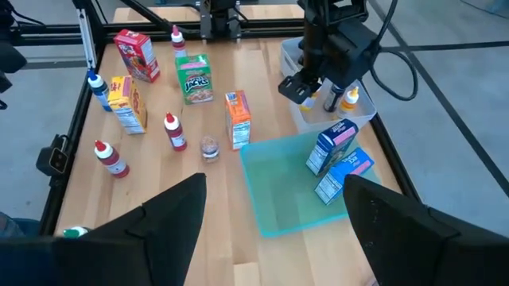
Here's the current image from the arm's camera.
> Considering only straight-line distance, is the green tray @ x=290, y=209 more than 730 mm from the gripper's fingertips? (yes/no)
No.
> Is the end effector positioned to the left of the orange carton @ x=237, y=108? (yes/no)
No.
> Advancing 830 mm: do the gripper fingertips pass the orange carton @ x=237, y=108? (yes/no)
Yes.
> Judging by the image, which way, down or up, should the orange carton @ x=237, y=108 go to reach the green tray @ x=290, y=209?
Down.
